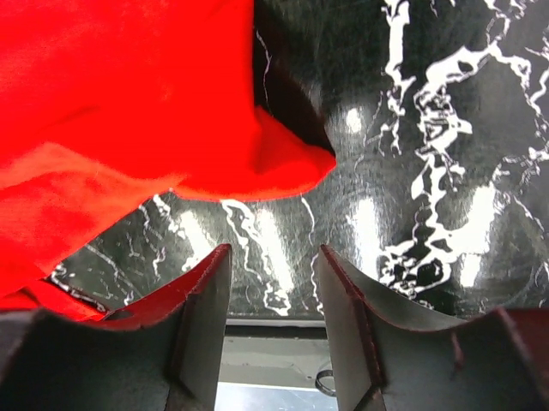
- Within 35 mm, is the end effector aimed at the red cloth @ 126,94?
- no
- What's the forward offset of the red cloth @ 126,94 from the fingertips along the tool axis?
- Looks like 8.0 cm.
